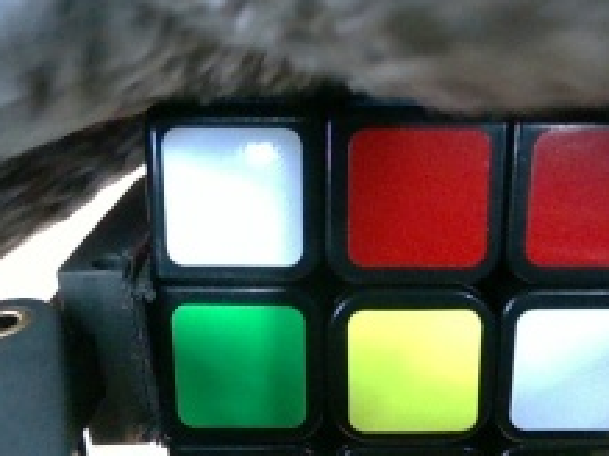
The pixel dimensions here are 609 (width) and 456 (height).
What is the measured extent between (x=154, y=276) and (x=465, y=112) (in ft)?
0.144

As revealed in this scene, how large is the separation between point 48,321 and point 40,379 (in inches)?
0.43

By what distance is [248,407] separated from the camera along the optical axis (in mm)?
82

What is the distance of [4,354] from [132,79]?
3.6cm

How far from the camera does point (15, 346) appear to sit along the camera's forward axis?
0.069 metres

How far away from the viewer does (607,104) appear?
0.224ft

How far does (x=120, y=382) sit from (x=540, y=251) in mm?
57

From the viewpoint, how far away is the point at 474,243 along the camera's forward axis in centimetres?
7.5

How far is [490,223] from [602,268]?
0.62 inches

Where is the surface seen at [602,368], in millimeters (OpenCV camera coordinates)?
(39, 19, 77)

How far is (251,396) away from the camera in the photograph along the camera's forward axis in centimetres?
8.1

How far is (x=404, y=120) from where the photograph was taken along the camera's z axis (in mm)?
71

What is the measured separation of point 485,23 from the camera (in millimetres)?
63

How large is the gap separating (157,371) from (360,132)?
0.137 ft

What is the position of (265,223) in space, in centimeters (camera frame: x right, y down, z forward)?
(-0.5, -0.1, 7.6)

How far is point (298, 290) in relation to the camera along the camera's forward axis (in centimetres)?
7.8

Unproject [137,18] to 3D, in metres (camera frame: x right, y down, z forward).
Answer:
(-0.020, -0.026, 0.075)

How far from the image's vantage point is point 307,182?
0.244 feet
